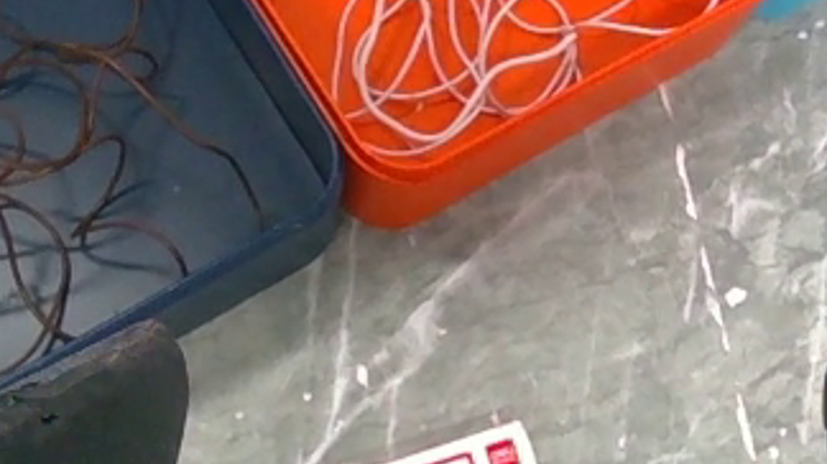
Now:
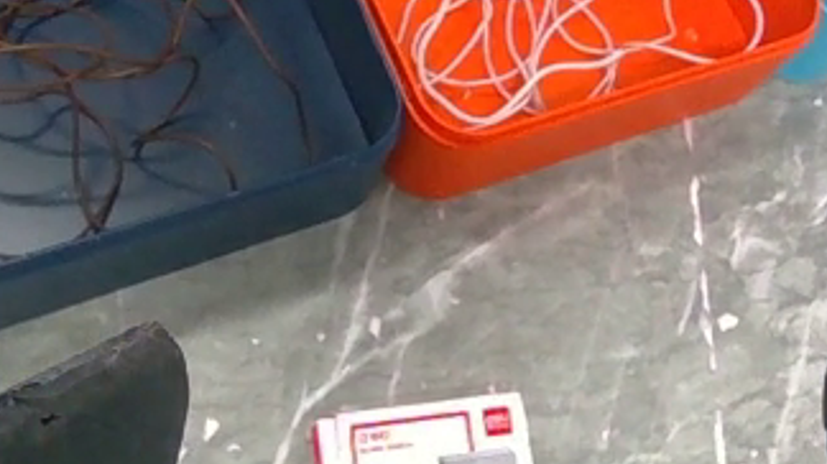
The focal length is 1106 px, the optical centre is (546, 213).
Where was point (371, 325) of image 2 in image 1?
[358, 374]
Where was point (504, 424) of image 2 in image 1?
[510, 458]
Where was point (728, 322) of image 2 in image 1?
[736, 296]
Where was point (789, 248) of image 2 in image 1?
[792, 203]
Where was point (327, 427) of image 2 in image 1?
out of view
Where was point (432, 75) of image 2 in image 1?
[378, 94]
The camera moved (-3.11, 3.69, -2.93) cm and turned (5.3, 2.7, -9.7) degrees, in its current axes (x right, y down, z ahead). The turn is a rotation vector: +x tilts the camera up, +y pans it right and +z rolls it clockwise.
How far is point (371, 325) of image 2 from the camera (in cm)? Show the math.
Match in image 1: (358, 374)
Lens distortion: small
With the camera's turn undone = (358, 374) rotated by (-5.3, -2.7, 9.7) degrees = (267, 442)
Parallax in y = 442 - 325 = 117 px
Pixels from centre = 442 - 213 = 229 px
Depth = (focal length * move down - pixels from centre * move ahead) / parallax = (1106 * 3.69 - 229 * (-2.93)) / 117 = (4081.14 - (-670.97)) / 117 = 4752.11 / 117 = 40.6 cm
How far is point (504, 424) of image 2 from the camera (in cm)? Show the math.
Match in image 1: (510, 458)
Lens distortion: small
With the camera's turn undone = (510, 458) rotated by (-5.3, -2.7, 9.7) degrees = (406, 554)
Parallax in y = 554 - 424 = 130 px
Pixels from centre = 554 - 213 = 341 px
Depth = (focal length * move down - pixels from centre * move ahead) / parallax = (1106 * 3.69 - 341 * (-2.93)) / 130 = (4081.14 - (-999.13)) / 130 = 5080.27 / 130 = 39.1 cm
